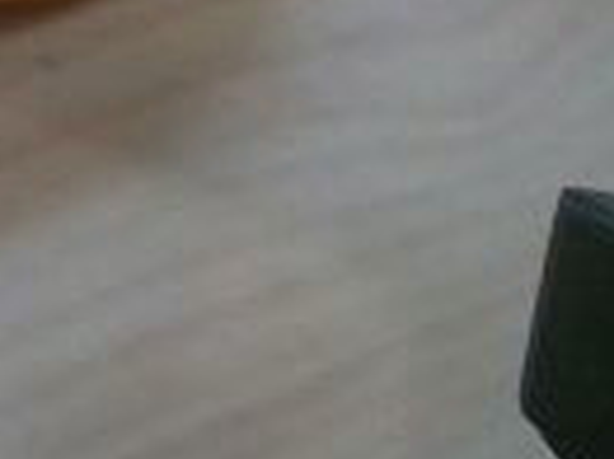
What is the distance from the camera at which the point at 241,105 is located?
0.556ft

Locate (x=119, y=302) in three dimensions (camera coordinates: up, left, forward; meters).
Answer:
(-0.011, 0.028, 0.152)

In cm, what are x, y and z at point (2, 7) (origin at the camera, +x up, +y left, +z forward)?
(3.8, 5.1, 16.6)

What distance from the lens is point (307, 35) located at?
0.177 meters

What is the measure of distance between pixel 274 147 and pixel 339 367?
37 millimetres

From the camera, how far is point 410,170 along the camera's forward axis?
172 mm

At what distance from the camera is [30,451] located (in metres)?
0.141

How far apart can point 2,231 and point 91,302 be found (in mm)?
18

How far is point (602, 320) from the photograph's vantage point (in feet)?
0.326

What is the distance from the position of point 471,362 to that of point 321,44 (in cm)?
5.8

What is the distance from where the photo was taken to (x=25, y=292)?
0.149 metres

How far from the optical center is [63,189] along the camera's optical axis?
157mm

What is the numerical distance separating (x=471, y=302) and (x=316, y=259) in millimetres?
24

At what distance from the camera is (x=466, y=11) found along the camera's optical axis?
186 mm

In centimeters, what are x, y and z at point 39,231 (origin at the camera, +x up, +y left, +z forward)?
(0.0, 4.1, 15.3)

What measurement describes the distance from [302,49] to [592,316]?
3.48 inches

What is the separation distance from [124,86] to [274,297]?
4.3 centimetres

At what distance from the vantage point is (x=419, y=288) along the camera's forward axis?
165mm
